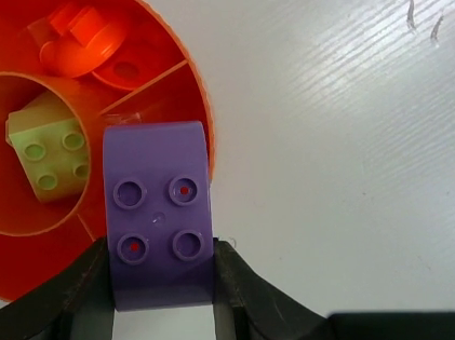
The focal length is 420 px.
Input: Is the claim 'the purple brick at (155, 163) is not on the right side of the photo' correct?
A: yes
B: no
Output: A
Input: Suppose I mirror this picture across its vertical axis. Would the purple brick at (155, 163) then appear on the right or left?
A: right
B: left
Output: A
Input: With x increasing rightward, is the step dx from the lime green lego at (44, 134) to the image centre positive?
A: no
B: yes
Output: B
